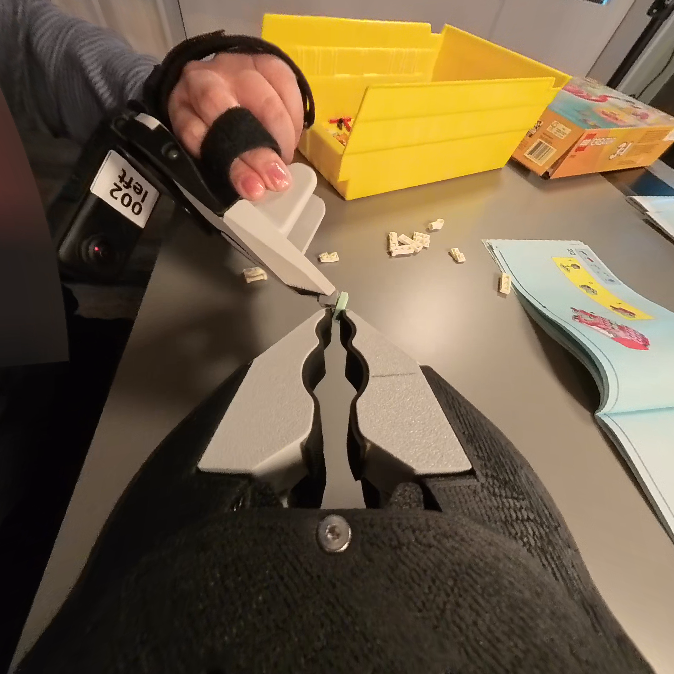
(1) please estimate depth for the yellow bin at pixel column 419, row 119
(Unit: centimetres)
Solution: approx. 26.4 cm
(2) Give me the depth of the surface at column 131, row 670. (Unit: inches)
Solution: approx. 1.5 in
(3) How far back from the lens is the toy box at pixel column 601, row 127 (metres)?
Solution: approx. 0.357 m
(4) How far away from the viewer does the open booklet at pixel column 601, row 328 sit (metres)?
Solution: approx. 0.218 m
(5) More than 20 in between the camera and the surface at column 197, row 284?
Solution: no
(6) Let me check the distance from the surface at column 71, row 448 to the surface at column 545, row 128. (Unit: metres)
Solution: approx. 0.626 m
